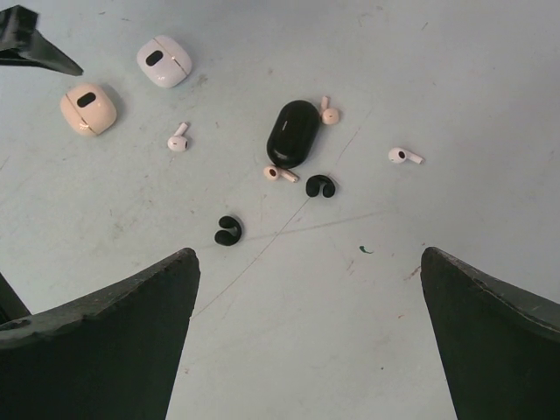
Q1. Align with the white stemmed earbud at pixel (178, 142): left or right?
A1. Left

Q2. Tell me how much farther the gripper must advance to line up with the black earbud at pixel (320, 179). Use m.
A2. 0.158 m

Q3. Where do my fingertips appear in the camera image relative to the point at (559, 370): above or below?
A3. Above

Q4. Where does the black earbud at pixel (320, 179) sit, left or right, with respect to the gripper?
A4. Right

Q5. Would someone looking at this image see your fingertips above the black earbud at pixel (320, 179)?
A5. No

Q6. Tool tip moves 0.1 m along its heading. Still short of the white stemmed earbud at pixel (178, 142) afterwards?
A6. Yes

